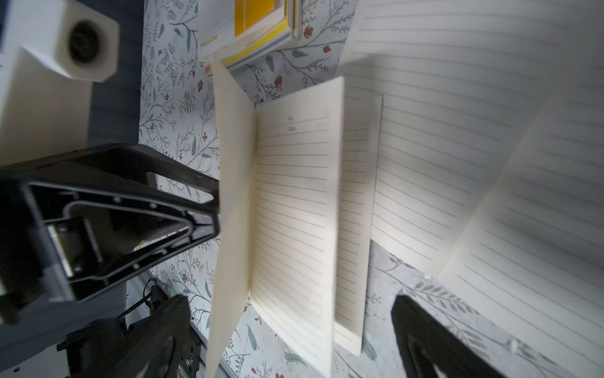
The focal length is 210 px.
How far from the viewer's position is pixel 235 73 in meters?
0.288

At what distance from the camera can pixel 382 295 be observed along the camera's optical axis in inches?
6.79

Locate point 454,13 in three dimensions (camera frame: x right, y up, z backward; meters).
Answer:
(0.110, 0.108, -0.142)

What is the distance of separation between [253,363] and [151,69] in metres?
0.561

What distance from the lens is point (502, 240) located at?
0.129 meters

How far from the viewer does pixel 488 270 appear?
0.133 metres

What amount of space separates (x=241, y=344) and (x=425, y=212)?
0.912 ft

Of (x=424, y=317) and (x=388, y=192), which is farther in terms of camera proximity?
(x=388, y=192)

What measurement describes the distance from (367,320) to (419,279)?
5.7 centimetres

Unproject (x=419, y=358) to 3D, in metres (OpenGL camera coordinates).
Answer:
(0.048, -0.061, -0.080)

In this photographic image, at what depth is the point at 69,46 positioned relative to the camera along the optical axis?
0.094 metres

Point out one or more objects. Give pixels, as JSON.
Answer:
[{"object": "lined pages", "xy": [294, 196]}]

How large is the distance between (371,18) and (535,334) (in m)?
0.228

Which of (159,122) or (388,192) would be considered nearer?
(388,192)

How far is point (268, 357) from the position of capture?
25.4 cm

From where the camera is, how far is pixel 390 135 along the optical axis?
0.167m

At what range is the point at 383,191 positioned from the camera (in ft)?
0.563

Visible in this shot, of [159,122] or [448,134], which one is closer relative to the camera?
[448,134]
